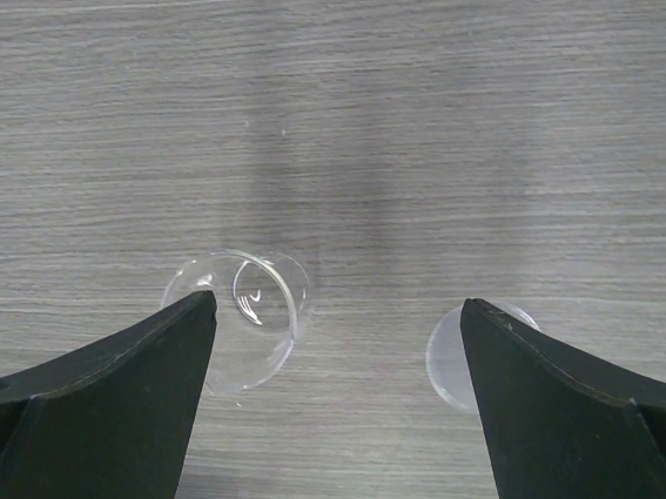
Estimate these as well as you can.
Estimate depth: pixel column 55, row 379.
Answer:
8.0 centimetres
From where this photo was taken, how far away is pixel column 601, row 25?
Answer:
22.3 centimetres
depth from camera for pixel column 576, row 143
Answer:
22.9 centimetres
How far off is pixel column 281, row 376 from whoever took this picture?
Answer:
25.7 centimetres
